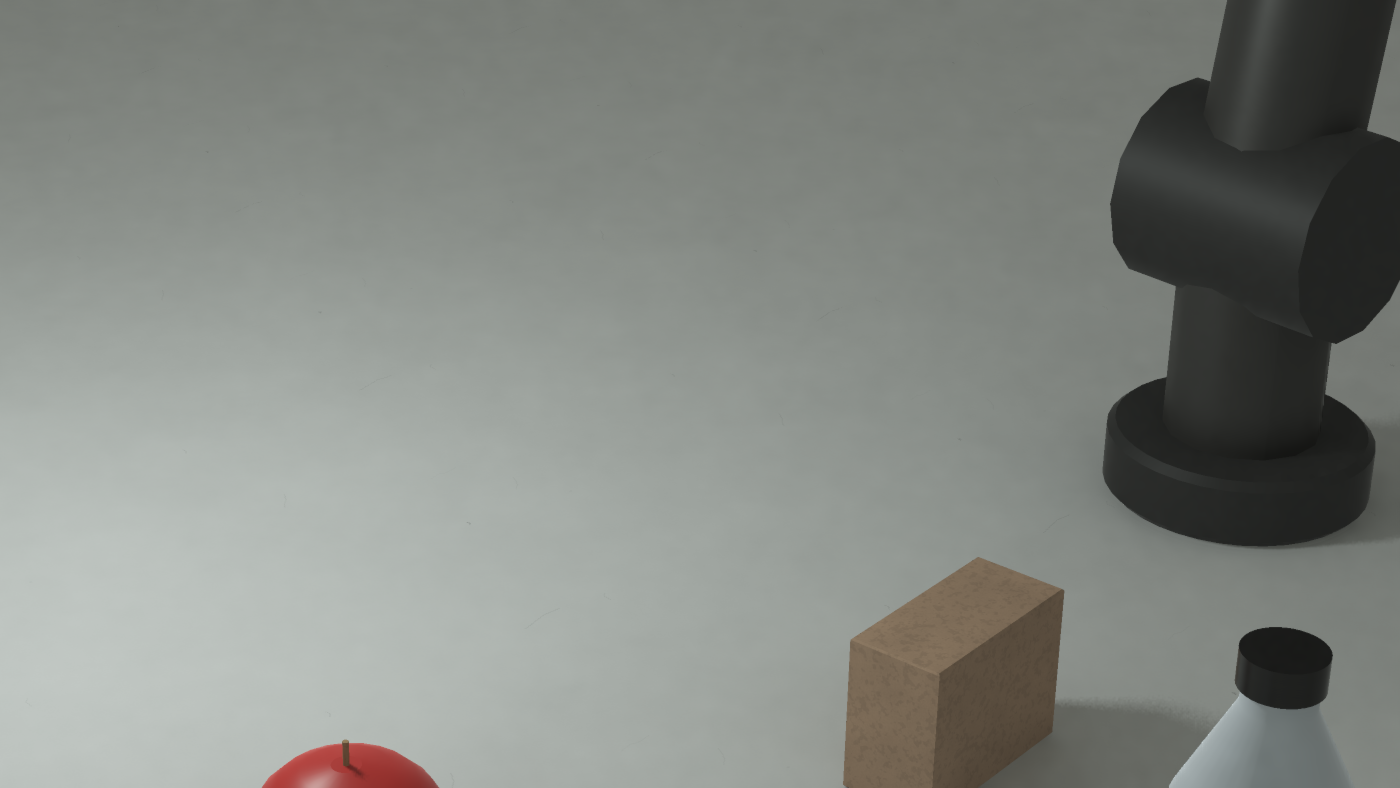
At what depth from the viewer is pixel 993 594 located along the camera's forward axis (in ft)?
3.985

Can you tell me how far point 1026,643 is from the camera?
120.7cm

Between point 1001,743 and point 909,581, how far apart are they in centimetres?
16.7

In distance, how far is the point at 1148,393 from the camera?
1.482 metres

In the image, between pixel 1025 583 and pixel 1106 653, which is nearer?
pixel 1025 583

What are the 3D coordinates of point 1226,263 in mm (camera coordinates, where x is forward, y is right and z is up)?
(1365, 249, 62)

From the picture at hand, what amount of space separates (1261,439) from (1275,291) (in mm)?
93

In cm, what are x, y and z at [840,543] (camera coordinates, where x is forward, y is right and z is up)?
(140.3, 6.8, -7.3)

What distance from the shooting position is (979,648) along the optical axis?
117.6cm

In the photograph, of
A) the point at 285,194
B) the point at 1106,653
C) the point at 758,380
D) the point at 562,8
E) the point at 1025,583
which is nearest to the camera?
the point at 1025,583

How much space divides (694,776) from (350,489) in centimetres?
30.7

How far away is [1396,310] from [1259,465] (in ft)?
0.993

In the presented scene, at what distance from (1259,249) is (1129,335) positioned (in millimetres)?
288

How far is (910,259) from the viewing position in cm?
172.4

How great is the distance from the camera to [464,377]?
156.3 cm

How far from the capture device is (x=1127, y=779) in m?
1.220

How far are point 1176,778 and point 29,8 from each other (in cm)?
138.5

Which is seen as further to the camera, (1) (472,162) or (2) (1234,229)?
(1) (472,162)

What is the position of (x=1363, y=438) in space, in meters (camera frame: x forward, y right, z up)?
(1.440, 0.331, -0.022)

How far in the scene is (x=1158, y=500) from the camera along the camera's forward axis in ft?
4.643

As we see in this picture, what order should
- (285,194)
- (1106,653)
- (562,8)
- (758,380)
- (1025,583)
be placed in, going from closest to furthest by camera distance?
(1025,583) < (1106,653) < (758,380) < (285,194) < (562,8)

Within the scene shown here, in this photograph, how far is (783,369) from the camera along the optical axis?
1.581m

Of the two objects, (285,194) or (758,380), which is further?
(285,194)
